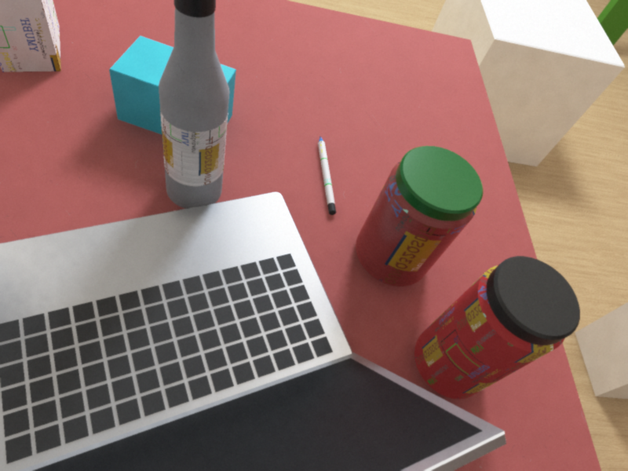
Which is the far one, the laptop @ column 201, row 356 or the pen @ column 326, row 177? Use a full sentence. Of the two, the laptop @ column 201, row 356 and the pen @ column 326, row 177, the farther is the pen.
Which is the far one, the point at column 386, row 259 or the bottle @ column 194, row 108? Use a full sentence. Of the two, the point at column 386, row 259 and the bottle @ column 194, row 108, the farther is the point at column 386, row 259.
Which is the far one, the point at column 302, row 85 or the jar @ column 418, row 214? Use a full sentence. Of the two, the point at column 302, row 85 and the jar @ column 418, row 214, the farther is the point at column 302, row 85.
Which is the far one, the point at column 293, row 109 or the point at column 5, row 292? Use a full sentence. Of the two, the point at column 293, row 109 and the point at column 5, row 292, the farther is the point at column 293, row 109.
How far into the scene is the point at column 55, row 430, counting from the camera? Use a full sentence. The camera sees the point at column 55, row 430 at a depth of 350 mm.
